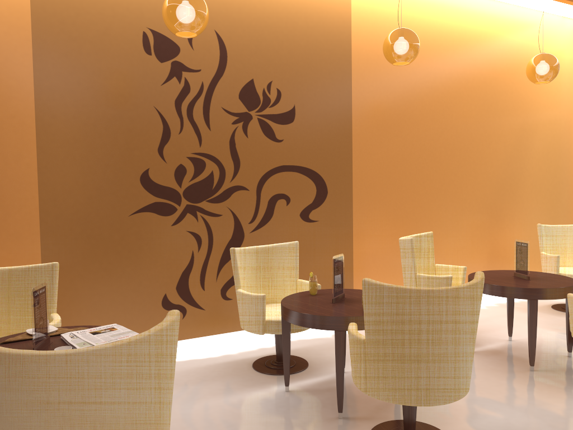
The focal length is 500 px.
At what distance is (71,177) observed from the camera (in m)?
4.12

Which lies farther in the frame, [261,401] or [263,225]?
[263,225]

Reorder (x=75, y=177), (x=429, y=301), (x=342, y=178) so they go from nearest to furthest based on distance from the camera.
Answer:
(x=429, y=301) → (x=75, y=177) → (x=342, y=178)

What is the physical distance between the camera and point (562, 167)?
7190mm

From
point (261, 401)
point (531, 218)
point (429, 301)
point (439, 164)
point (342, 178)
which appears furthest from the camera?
point (531, 218)

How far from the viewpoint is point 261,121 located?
4.92 m

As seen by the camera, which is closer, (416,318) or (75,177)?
(416,318)

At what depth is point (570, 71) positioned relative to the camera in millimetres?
7183

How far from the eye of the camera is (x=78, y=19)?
4097 mm

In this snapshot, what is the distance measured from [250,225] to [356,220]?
1.28 meters

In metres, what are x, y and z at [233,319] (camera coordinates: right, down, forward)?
(-0.52, 1.03, 4.86)

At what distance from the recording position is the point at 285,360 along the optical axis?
364cm

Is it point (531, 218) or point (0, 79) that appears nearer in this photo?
point (0, 79)

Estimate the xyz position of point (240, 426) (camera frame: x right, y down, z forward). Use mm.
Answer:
(-292, 1338, 3143)

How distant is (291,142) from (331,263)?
1375mm

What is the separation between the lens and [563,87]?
23.4 ft

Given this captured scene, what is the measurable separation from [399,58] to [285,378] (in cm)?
264

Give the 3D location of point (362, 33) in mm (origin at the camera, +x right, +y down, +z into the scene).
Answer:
(831, -1991, 5440)

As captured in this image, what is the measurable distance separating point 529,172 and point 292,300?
188 inches

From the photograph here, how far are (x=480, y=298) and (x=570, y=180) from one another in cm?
564

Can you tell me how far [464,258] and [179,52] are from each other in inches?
167

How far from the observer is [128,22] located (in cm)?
428

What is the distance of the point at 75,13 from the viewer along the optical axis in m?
4.08
